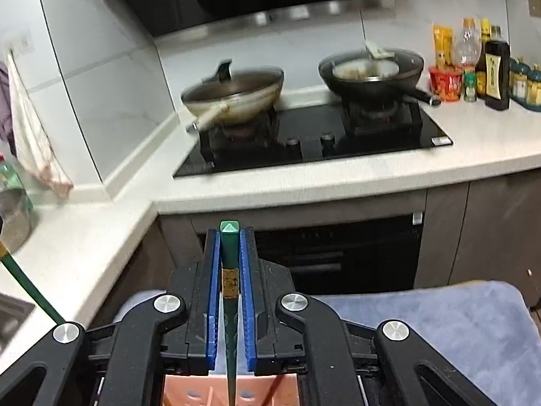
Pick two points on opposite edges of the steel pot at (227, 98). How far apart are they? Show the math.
Actual span ≈ 29.5 cm
Opposite edges: (183, 102), (283, 81)
Span in pixels = √((283 - 183)² + (102 - 81)²) = 102 px
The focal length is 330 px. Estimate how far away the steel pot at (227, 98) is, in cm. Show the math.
Distance = focal length · actual span / span in pixels = 330 · 29.5 / 102 = 95.4 cm
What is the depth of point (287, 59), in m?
1.154
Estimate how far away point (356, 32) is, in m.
1.053
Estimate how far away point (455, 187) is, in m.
0.640
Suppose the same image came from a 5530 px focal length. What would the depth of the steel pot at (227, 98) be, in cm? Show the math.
Distance = focal length · actual span / span in pixels = 5530 · 29.5 / 102 = 1599.4 cm
